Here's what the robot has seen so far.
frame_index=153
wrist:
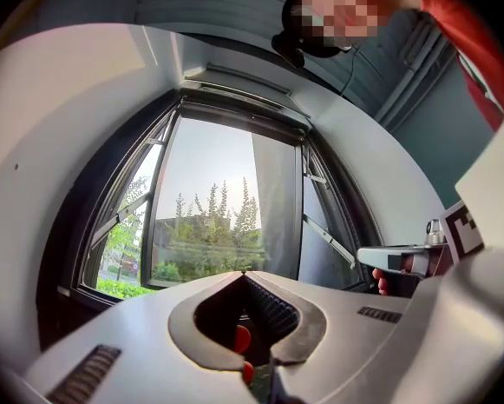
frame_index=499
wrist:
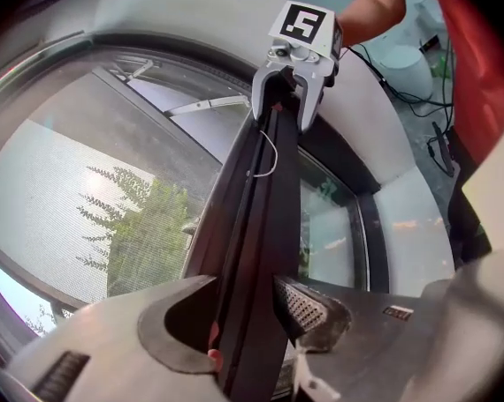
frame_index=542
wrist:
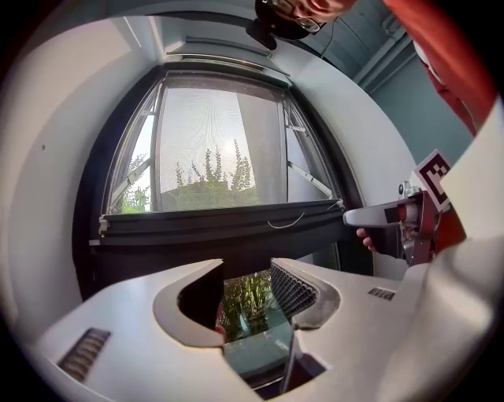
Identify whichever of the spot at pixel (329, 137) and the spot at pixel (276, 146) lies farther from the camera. the spot at pixel (276, 146)
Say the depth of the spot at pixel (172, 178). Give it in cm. 47.4 centimetres
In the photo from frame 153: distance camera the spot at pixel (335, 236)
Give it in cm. 45.3 centimetres
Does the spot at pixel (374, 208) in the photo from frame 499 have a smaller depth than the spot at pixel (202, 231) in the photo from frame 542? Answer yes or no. no
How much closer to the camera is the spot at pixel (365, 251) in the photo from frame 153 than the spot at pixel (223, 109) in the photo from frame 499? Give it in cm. 24.9 centimetres
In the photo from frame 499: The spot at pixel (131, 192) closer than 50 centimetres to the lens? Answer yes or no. yes
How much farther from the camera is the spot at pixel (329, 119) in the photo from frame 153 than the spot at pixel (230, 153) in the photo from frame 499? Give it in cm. 43.8 centimetres
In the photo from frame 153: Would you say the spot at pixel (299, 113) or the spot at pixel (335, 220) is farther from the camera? the spot at pixel (299, 113)
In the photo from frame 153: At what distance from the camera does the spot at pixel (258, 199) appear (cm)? 60.1 centimetres
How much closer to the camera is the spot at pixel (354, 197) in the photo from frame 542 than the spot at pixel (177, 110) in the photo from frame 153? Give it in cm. 14.8 centimetres
